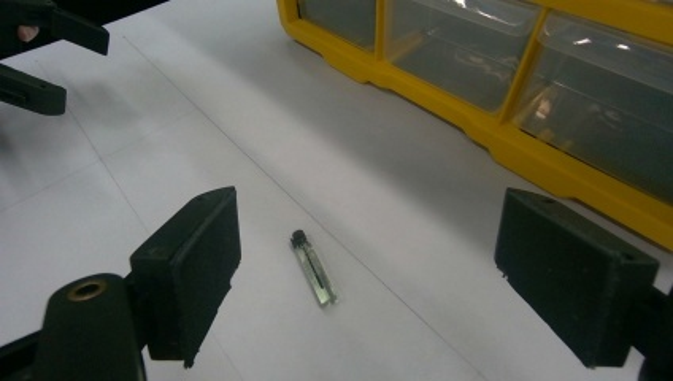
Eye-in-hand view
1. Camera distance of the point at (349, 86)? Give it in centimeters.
33.0 centimeters.
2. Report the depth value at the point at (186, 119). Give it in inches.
12.4 inches.
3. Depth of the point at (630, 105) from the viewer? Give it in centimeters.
18.6 centimeters.
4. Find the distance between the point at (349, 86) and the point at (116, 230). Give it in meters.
0.229 meters.
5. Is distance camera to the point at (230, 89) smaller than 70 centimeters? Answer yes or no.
Yes.
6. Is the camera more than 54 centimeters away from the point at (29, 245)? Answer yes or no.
No.
